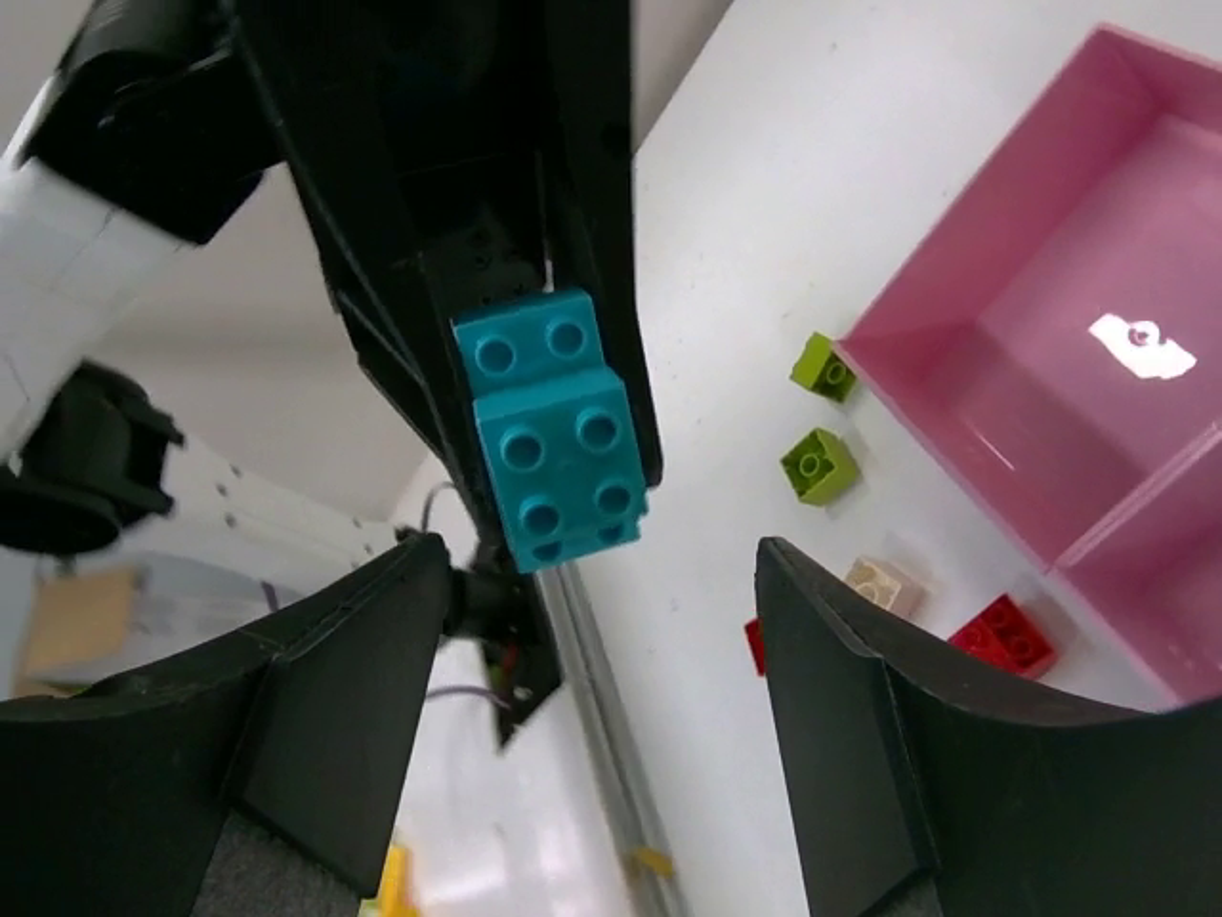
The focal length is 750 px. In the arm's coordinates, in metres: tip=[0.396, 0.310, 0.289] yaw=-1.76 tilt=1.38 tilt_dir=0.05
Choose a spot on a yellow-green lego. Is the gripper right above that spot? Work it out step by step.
Yellow-green lego: at (821, 467)
Where the gripper would land: (1120, 661)
Gap right in the picture ≈ -0.121 m
Gap up in the picture ≈ 0.118 m
Picture right, in the arm's axes = (cos(yaw), sin(yaw)) = (cos(-1.76), sin(-1.76)) = (-0.188, -0.982)
Picture up, in the arm's axes = (-sin(yaw), cos(yaw)) = (0.982, -0.188)
Move = gap right × picture right + gap up × picture up = -0.121 × (-0.188, -0.982) + 0.118 × (0.982, -0.188) = (0.139, 0.097) m
New position = tip + move = (0.396, 0.310) + (0.139, 0.097) = (0.535, 0.407) m
Length of the move = √(0.139² + 0.097²) = 0.169 m
Lined up (within 0.02 m)? 0.169 ≥ 0.02, so no
